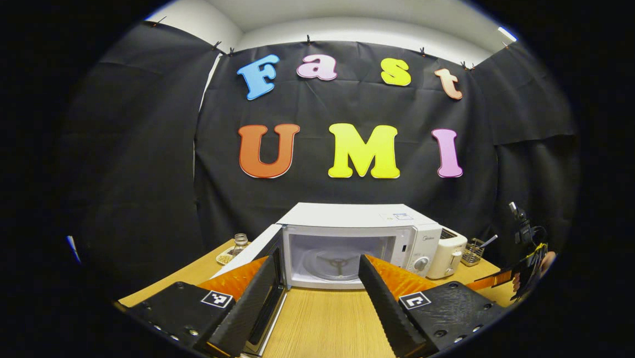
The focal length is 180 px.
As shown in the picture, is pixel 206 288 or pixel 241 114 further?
pixel 241 114

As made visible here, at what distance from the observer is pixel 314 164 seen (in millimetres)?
795

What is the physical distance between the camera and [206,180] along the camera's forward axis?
0.76 metres

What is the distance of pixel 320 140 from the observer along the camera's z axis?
798mm

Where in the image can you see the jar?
(240, 242)

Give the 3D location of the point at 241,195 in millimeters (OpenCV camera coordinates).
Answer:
(-358, 87, 778)

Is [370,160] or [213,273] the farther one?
[370,160]

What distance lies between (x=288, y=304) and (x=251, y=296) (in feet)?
1.22

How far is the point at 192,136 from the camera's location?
692mm

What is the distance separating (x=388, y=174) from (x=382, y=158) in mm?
89

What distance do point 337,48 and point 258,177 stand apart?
967mm

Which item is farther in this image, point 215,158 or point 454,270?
point 215,158

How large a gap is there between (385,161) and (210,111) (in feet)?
3.11

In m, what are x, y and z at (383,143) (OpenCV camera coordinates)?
(0.313, -0.190, 0.780)

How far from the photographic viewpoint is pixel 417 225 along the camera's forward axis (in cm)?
34.4

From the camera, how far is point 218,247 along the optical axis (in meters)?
0.61

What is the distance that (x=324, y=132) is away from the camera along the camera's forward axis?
0.80 m

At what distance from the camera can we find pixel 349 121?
797 millimetres
